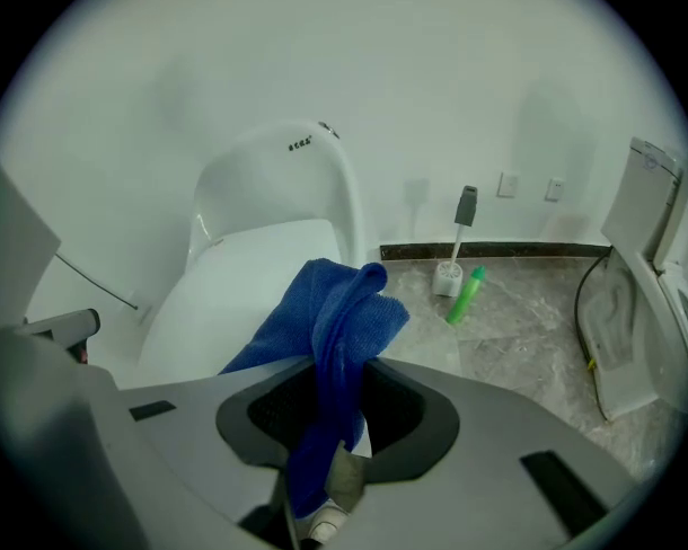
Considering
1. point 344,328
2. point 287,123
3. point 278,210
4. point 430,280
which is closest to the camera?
point 344,328

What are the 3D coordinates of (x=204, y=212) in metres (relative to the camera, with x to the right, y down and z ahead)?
(-0.334, -0.151, 0.328)

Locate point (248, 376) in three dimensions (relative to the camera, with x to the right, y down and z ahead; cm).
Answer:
(-4.5, 4.8, 6.7)

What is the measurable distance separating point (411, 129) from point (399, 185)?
19.0cm

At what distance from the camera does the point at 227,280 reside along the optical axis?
247 millimetres

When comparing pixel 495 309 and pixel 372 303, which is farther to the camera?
pixel 495 309

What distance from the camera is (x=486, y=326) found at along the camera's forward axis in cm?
50.1

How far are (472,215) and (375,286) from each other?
0.462m

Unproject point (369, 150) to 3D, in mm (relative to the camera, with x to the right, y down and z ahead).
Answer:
(82, -401, 474)

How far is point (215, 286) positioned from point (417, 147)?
645 millimetres

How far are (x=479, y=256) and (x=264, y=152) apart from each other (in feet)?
3.025

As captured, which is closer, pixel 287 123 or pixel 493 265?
pixel 287 123

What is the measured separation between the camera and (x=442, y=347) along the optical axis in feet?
1.640

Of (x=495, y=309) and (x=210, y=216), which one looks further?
(x=495, y=309)

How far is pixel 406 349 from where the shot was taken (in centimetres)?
52.6

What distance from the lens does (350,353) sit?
93mm

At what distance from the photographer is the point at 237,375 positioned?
6.6 cm

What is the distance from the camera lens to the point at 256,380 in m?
0.065

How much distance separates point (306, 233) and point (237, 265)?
0.426 ft

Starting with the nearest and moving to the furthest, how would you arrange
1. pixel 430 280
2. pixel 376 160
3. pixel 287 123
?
pixel 287 123 < pixel 376 160 < pixel 430 280

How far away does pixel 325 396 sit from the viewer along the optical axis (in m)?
0.089

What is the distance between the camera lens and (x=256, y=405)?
0.171ft
